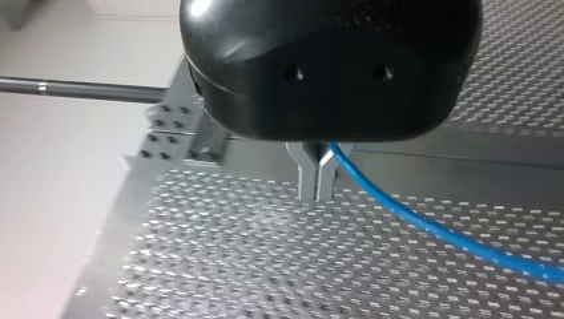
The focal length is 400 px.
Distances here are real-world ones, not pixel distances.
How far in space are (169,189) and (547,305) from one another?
0.460 meters

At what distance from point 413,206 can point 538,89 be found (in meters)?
0.281

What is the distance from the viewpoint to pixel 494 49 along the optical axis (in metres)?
0.647

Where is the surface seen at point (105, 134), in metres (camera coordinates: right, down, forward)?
(-0.704, -0.145, 1.579)

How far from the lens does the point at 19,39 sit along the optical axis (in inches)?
77.48

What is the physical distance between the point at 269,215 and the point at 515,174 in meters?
0.314

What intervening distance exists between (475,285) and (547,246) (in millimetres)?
99

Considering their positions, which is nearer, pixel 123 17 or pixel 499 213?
pixel 499 213

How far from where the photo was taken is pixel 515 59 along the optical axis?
631mm

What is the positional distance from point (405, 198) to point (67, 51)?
189.0 centimetres

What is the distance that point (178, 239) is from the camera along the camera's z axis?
1.641 ft

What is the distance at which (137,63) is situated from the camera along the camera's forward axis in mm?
1770

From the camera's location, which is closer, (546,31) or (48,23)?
(546,31)

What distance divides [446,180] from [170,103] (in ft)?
1.387

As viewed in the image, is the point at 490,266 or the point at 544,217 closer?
the point at 490,266

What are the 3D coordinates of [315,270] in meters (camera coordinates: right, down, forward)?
(0.034, 0.113, 0.463)

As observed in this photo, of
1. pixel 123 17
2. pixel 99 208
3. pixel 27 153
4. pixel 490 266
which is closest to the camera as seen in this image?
pixel 490 266

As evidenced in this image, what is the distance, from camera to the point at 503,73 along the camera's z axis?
24.22 inches

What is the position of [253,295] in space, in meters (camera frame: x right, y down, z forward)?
(-0.037, 0.139, 0.453)

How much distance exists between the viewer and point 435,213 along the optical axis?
1.604 feet

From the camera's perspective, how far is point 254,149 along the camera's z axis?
57.3 centimetres

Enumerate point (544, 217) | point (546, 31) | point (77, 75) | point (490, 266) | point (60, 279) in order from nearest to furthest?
point (490, 266), point (544, 217), point (546, 31), point (60, 279), point (77, 75)

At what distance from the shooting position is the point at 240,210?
51.7cm
